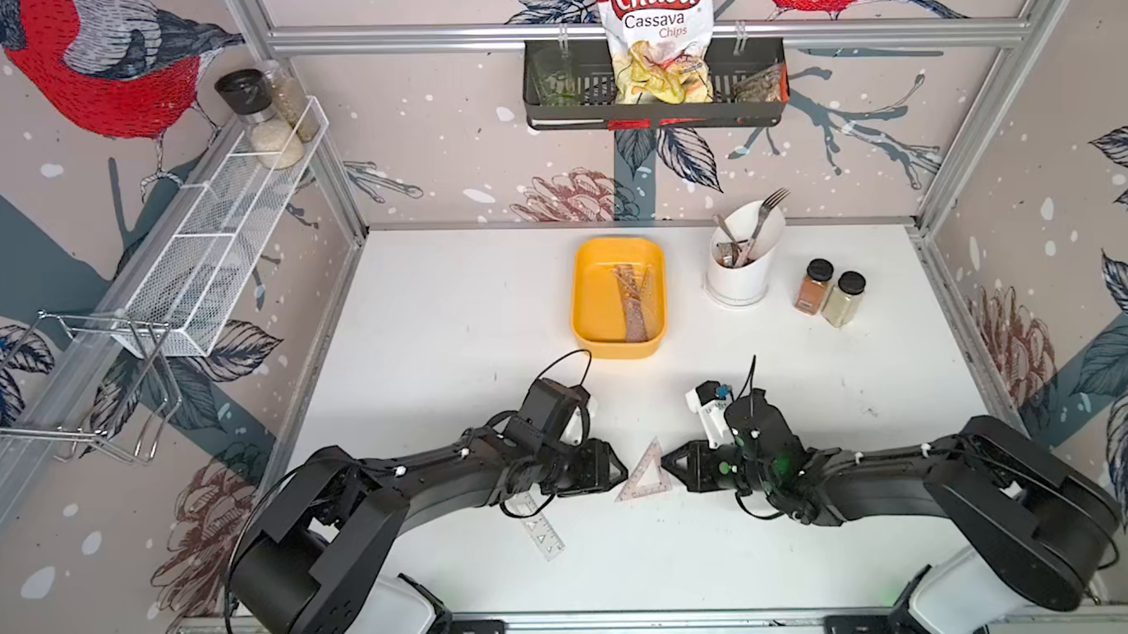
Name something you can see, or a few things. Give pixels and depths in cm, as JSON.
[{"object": "brown spice jar", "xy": [815, 284], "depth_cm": 103.3}, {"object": "metal fork in cup", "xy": [769, 203], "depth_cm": 101.9}, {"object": "white utensil holder cup", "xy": [743, 247], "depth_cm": 107.0}, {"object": "black lid jar on shelf", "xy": [249, 92], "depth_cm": 78.8}, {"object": "pale spice jar", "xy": [840, 308], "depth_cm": 103.6}]
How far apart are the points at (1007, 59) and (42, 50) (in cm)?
128.5
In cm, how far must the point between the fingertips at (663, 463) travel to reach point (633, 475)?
4.9
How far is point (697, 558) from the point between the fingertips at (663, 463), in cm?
13.4
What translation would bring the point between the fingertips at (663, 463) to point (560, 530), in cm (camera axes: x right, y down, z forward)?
-14.9, 8.1, -4.4
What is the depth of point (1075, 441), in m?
0.889
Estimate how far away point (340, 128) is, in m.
1.107
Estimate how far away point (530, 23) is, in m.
0.972
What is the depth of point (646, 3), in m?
0.819
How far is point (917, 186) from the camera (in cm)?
123.0
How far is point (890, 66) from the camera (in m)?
1.051
